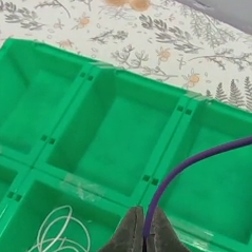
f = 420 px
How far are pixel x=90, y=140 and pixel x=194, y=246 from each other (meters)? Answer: 0.21 meters
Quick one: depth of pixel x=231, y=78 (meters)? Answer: 0.56 meters
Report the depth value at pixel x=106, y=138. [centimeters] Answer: 53 centimeters
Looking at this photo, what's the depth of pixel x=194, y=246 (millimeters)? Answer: 374 millimeters
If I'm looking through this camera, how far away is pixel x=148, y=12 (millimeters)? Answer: 635 millimeters
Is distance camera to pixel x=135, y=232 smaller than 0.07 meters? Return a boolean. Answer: false
